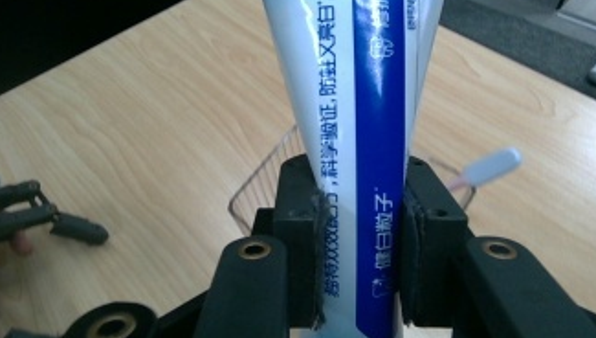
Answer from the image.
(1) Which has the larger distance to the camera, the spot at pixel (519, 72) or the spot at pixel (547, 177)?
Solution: That's the spot at pixel (519, 72).
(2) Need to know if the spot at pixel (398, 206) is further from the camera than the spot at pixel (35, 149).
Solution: nope
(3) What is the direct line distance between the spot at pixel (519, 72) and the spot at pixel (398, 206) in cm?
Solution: Approximately 41.3 centimetres.
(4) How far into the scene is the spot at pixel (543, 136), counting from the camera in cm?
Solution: About 36.1 centimetres.
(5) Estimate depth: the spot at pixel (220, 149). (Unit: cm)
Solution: Around 39.1 centimetres.
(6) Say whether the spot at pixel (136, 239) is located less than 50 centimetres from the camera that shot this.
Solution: yep
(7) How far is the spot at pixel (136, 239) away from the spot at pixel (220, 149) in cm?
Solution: Best guess: 11.0 centimetres.
